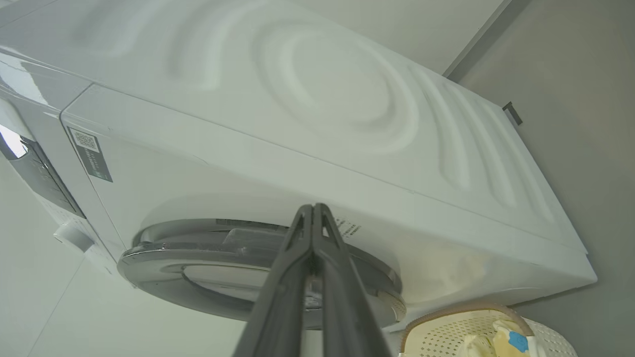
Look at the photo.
(1) Tell me which of the point at (496, 300) and the point at (451, 215) is more distant from the lens. Reply in plain English.
Solution: The farther one is the point at (496, 300).
(2) Could you figure out which of the point at (340, 84) and the point at (109, 119) is farther away? Reply in plain English.
Solution: That's the point at (340, 84).
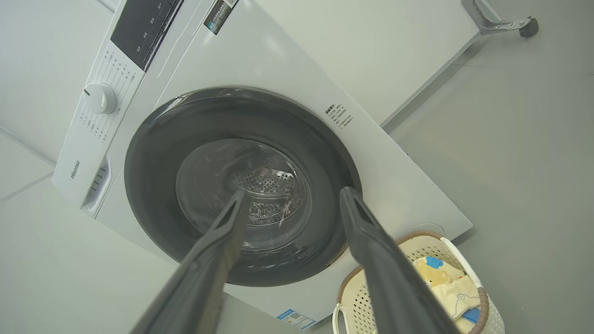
(3) Tell me which of the point at (542, 315) and the point at (531, 110) is more distant from the lens. Reply in plain English.
Solution: The farther one is the point at (531, 110).
(4) Could you figure out which of the point at (231, 315) and the point at (62, 70) is farther away? Reply in plain English.
Solution: That's the point at (231, 315).
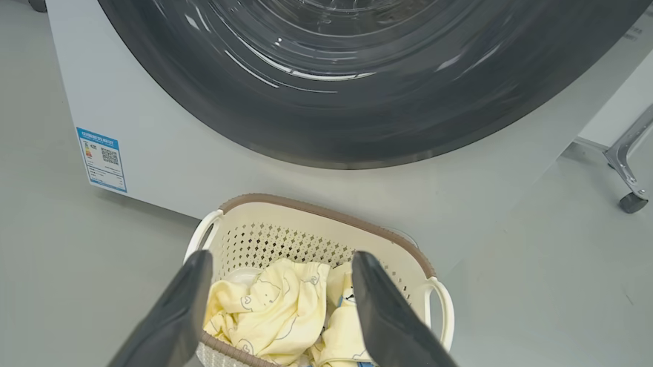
(5) Tell me which of the point at (99, 51) and the point at (52, 72) is more distant from the lens. Reply in plain English.
Solution: The farther one is the point at (52, 72).
(6) Could you figure out which of the point at (28, 319) and the point at (605, 176) is farther away? Reply in plain English.
Solution: That's the point at (605, 176).
